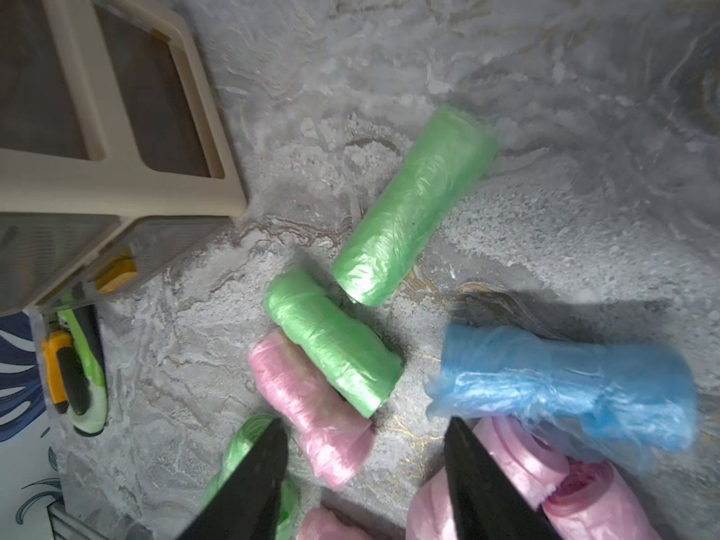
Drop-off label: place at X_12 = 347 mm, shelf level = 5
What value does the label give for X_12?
The label gives X_12 as 347 mm.
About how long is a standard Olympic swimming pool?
50 metres
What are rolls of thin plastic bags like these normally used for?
Holding rubbish or waste
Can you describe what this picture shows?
Green, pink and blue rolls of thin plastic lie on a grey marbled surface, with a beige plastic frame-like object at the upper left and dark gripper fingers at the bottom.
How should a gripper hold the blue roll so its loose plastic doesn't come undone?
Gently, around the middle
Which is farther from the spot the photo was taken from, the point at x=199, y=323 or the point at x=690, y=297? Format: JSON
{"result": "point at x=199, y=323"}
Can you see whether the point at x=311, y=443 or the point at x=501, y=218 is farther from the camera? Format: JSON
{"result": "point at x=311, y=443"}
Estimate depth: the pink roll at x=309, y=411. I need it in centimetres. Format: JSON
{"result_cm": 20.2}
